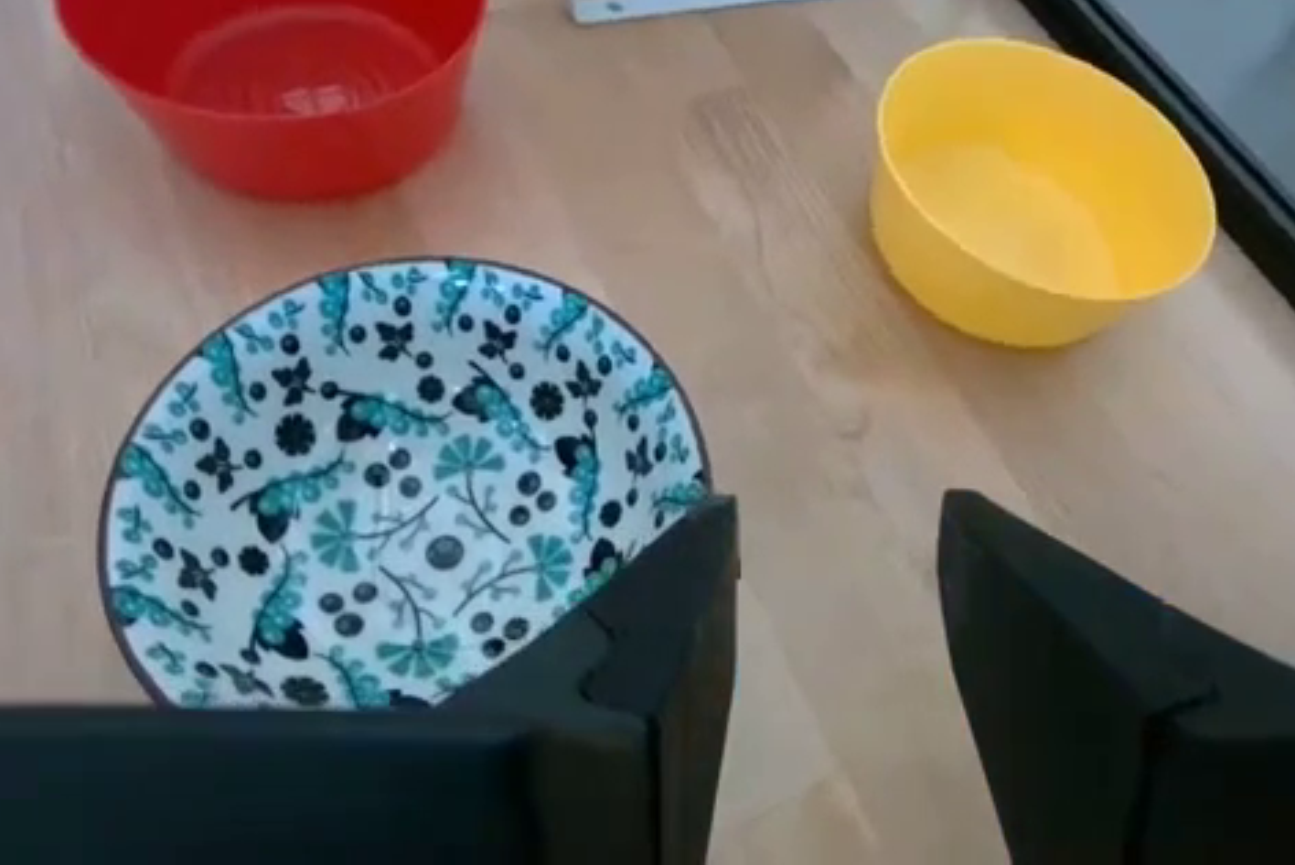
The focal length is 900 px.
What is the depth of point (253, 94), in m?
0.303
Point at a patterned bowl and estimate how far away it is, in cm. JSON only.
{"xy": [415, 448], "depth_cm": 23.3}
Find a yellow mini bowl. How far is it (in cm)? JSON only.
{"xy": [1043, 207], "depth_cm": 34.6}
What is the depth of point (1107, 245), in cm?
33.3
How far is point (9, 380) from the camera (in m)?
0.235
